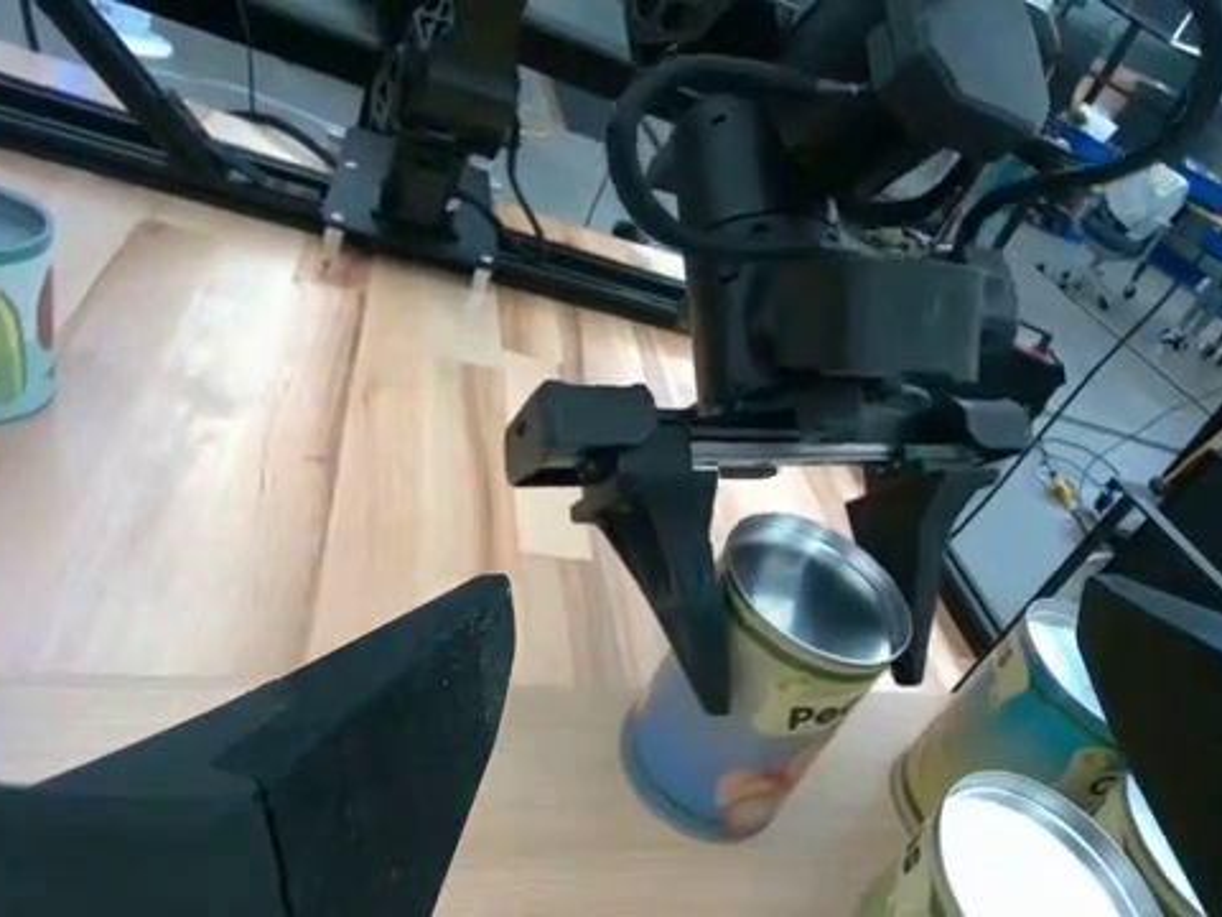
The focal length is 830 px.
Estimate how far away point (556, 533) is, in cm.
46.3
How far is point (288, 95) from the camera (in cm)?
81.0
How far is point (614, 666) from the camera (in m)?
0.404
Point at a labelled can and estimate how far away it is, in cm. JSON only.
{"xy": [821, 622], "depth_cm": 25.9}
